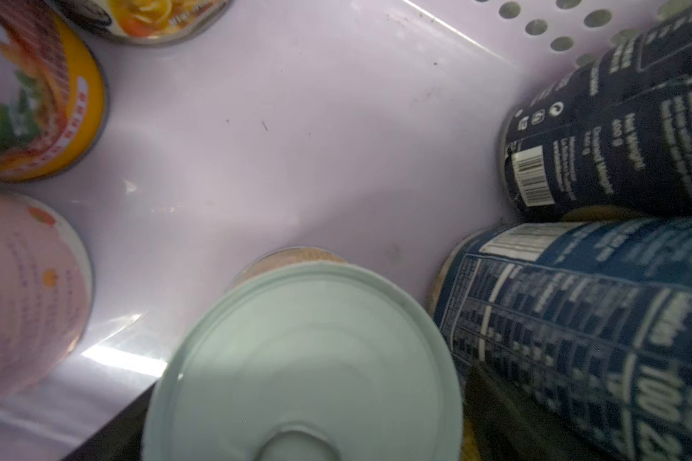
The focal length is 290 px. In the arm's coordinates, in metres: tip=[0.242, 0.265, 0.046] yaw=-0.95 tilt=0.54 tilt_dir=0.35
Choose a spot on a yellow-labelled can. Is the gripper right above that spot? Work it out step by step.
Yellow-labelled can: pixel (7, 79)
Going straight down, the gripper lands at: (331, 381)
Error right in the picture ≈ -0.094 m
Error up in the picture ≈ 0.085 m
Picture right, in the arm's axes = (cos(yaw), sin(yaw)) = (cos(-0.95), sin(-0.95)) = (0.582, -0.813)
Picture up, in the arm's axes = (-sin(yaw), cos(yaw)) = (0.813, 0.582)
Move = error right × picture right + error up × picture up = -0.094 × (0.582, -0.813) + 0.085 × (0.813, 0.582) = (0.014, 0.126) m
New position = tip + move = (0.242, 0.265) + (0.014, 0.126) = (0.256, 0.391) m
Distance to move = √(0.014² + 0.126²) = 0.127 m
Lined up (within 0.02 m)? 0.127 ≥ 0.02, so no
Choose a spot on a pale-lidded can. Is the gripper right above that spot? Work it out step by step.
Pale-lidded can: pixel (304, 359)
Going straight down, the gripper lands at: (331, 381)
Error right in the picture ≈ -0.011 m
Error up in the picture ≈ 0.016 m
Picture right, in the arm's axes = (cos(yaw), sin(yaw)) = (cos(-0.95), sin(-0.95)) = (0.582, -0.813)
Picture up, in the arm's axes = (-sin(yaw), cos(yaw)) = (0.813, 0.582)
Move = error right × picture right + error up × picture up = -0.011 × (0.582, -0.813) + 0.016 × (0.813, 0.582) = (0.007, 0.018) m
New position = tip + move = (0.242, 0.265) + (0.007, 0.018) = (0.249, 0.283) m
Distance to move = √(0.007² + 0.018²) = 0.019 m
Lined up (within 0.02 m)? 0.019 < 0.02, so yes
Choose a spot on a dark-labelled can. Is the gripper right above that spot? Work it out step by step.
Dark-labelled can: pixel (627, 136)
Going straight down, the gripper lands at: (331, 381)
Error right in the picture ≈ 0.087 m
Error up in the picture ≈ 0.073 m
Picture right, in the arm's axes = (cos(yaw), sin(yaw)) = (cos(-0.95), sin(-0.95)) = (0.582, -0.813)
Picture up, in the arm's axes = (-sin(yaw), cos(yaw)) = (0.813, 0.582)
Move = error right × picture right + error up × picture up = 0.087 × (0.582, -0.813) + 0.073 × (0.813, 0.582) = (0.110, -0.028) m
New position = tip + move = (0.242, 0.265) + (0.110, -0.028) = (0.352, 0.237) m
Distance to move = √(0.110² + (-0.028)²) = 0.114 m
Lined up (within 0.02 m)? 0.114 ≥ 0.02, so no
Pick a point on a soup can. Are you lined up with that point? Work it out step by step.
Soup can: pixel (166, 4)
Going straight down, the gripper lands at: (331, 381)
Error right in the picture ≈ -0.060 m
Error up in the picture ≈ 0.124 m
Picture right, in the arm's axes = (cos(yaw), sin(yaw)) = (cos(-0.95), sin(-0.95)) = (0.582, -0.813)
Picture up, in the arm's axes = (-sin(yaw), cos(yaw)) = (0.813, 0.582)
Move = error right × picture right + error up × picture up = -0.060 × (0.582, -0.813) + 0.124 × (0.813, 0.582) = (0.066, 0.121) m
New position = tip + move = (0.242, 0.265) + (0.066, 0.121) = (0.308, 0.386) m
Distance to move = √(0.066² + 0.121²) = 0.138 m
Lined up (within 0.02 m)? 0.138 ≥ 0.02, so no
